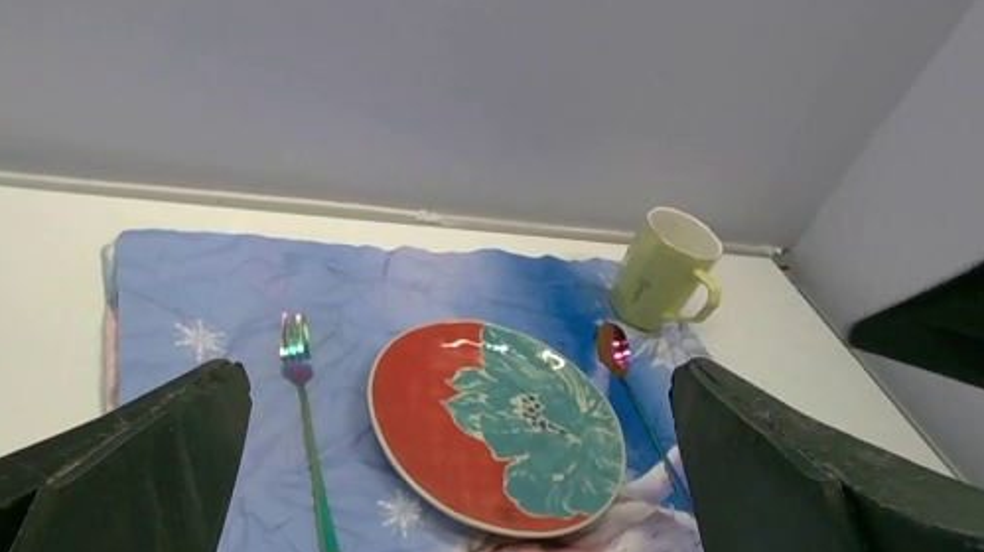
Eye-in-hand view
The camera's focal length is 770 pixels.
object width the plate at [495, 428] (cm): 21
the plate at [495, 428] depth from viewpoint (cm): 61
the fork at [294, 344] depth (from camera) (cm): 61
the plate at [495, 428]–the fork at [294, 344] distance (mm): 173
